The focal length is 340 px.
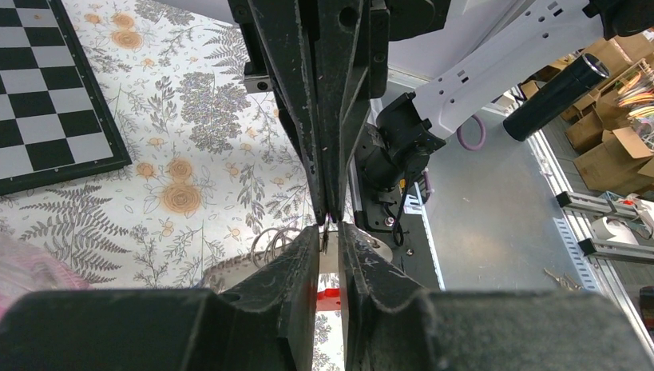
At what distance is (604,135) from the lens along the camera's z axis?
251.2cm

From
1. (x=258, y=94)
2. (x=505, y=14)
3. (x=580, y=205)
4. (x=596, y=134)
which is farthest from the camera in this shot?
(x=596, y=134)

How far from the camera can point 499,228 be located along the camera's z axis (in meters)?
0.614

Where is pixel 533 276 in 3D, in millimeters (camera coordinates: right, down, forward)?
(358, 157, 583)

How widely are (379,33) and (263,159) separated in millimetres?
355

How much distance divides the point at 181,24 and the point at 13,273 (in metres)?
0.492

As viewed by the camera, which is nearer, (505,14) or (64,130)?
(64,130)

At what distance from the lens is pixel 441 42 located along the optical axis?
725 millimetres

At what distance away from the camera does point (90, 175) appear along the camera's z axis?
0.391 metres

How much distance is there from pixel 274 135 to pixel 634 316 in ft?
2.472

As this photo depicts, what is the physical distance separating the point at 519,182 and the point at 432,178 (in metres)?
0.242

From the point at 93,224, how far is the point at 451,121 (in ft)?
1.384

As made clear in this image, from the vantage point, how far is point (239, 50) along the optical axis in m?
0.597

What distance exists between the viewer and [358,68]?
16.4cm

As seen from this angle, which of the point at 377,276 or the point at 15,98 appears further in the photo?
the point at 15,98

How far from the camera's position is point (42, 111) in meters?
0.387

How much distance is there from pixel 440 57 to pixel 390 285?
2.561 feet

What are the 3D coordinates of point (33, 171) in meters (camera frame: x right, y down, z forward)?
(-0.300, -0.014, 0.352)

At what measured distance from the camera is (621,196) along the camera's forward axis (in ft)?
8.324

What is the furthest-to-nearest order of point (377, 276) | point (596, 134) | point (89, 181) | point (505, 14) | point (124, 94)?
point (596, 134), point (505, 14), point (124, 94), point (89, 181), point (377, 276)

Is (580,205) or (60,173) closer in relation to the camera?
(60,173)

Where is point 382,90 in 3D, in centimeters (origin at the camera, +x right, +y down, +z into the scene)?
(3.1, -5.2, 18.8)

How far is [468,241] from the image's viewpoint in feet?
1.858
